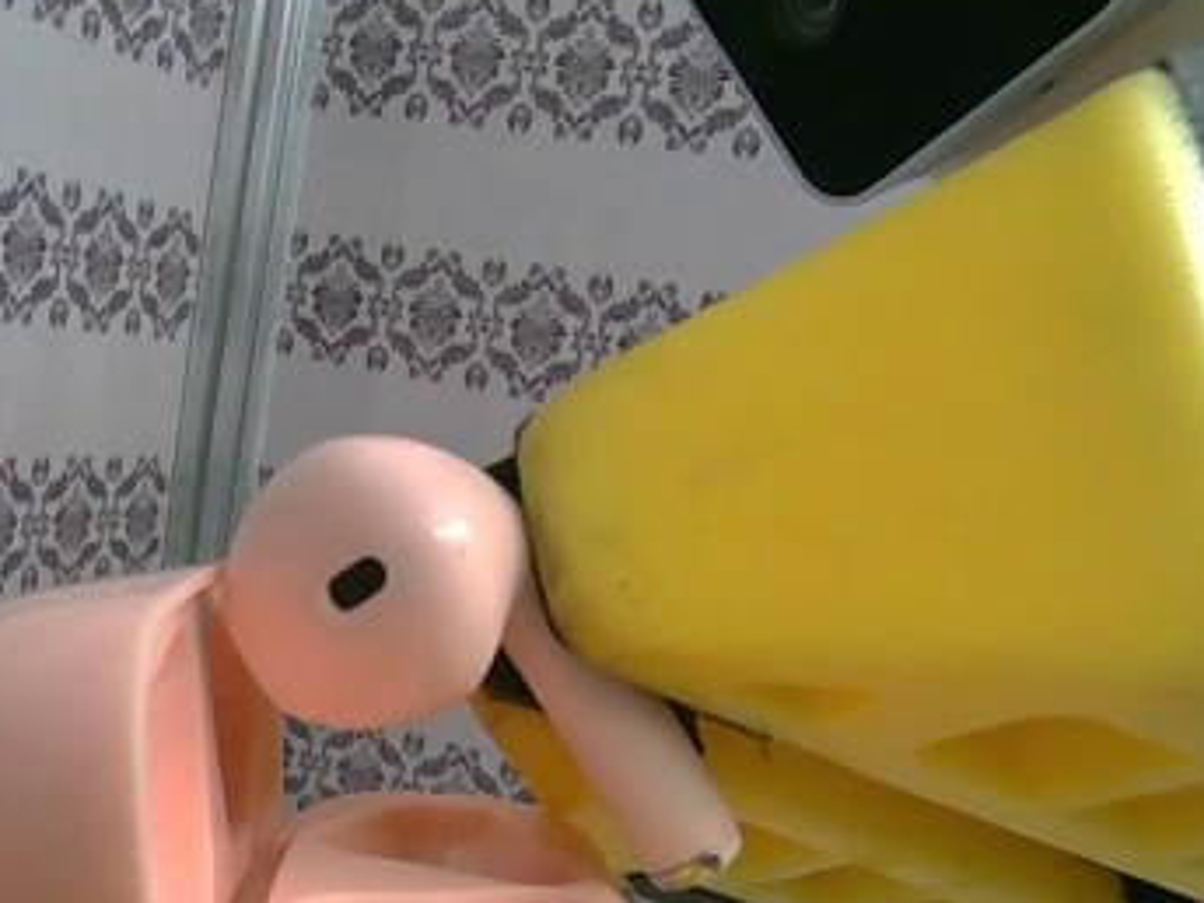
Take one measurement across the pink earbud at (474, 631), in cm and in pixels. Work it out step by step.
Real size ≈ 2.7 cm
Edges: (242, 524), (680, 727)
Apparent size = sqrt((680 - 242)^2 + (727 - 524)^2) = 483 px
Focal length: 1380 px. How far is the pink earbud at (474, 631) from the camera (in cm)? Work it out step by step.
Depth = focal length * real size / apparent size = 1380 * 2.7 / 483 = 7.7 cm
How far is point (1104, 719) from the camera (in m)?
0.069
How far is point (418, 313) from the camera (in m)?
0.755
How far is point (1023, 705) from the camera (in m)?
0.070
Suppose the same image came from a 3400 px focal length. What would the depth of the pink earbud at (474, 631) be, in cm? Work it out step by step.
Depth = focal length * real size / apparent size = 3400 * 2.7 / 483 = 19.0 cm
